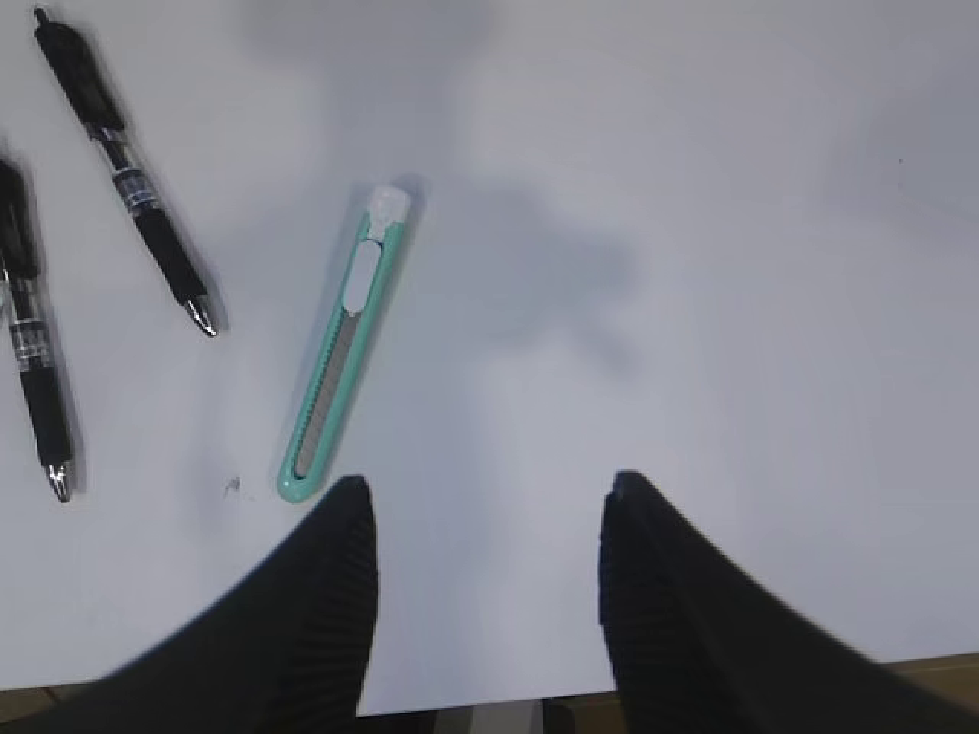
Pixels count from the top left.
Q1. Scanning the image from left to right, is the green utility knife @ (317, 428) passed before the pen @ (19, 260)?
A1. No.

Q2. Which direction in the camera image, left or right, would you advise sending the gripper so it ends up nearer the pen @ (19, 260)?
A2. Left.

